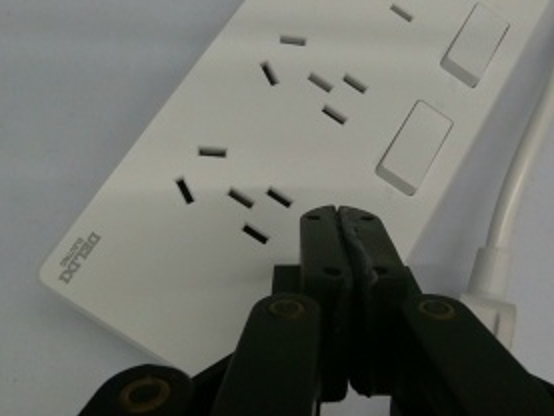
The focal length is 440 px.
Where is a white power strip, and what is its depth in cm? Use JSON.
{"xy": [329, 109], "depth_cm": 13.1}
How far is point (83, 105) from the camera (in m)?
0.14
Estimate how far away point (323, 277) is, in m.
0.08
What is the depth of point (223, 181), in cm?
12.3
